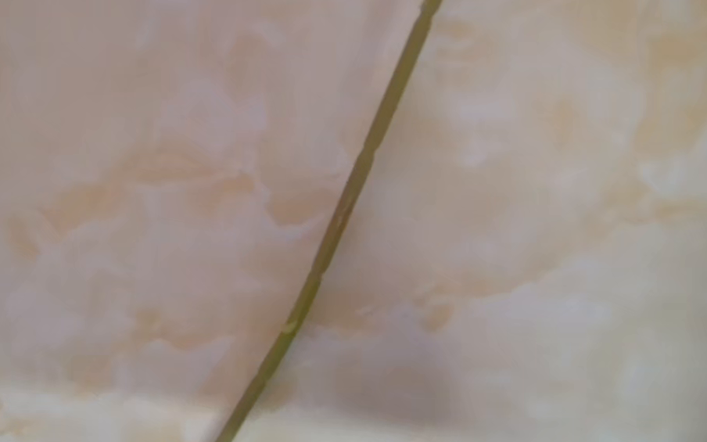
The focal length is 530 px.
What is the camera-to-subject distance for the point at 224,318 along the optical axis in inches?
4.49

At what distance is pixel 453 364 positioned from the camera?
0.363ft

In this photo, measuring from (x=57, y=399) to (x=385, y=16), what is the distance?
108mm

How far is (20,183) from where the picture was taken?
11.5cm

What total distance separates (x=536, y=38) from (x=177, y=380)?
3.97 inches

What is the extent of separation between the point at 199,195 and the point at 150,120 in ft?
0.06

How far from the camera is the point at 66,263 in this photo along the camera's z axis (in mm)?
116

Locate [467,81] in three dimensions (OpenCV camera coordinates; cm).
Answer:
(2.2, -2.6, 10.4)

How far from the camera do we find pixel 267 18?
0.346ft

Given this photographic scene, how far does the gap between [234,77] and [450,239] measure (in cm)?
5.5

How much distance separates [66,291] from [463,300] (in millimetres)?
87

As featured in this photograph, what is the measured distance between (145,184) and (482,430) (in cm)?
8.7

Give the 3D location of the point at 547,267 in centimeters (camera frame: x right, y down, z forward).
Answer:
(3.9, 0.9, 10.7)

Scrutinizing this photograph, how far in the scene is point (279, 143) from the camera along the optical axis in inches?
4.27

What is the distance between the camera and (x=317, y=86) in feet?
0.35

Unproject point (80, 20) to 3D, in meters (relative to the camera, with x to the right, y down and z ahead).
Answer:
(-0.058, -0.040, 0.109)

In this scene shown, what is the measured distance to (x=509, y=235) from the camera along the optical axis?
4.19 inches

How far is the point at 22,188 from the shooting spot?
0.12m
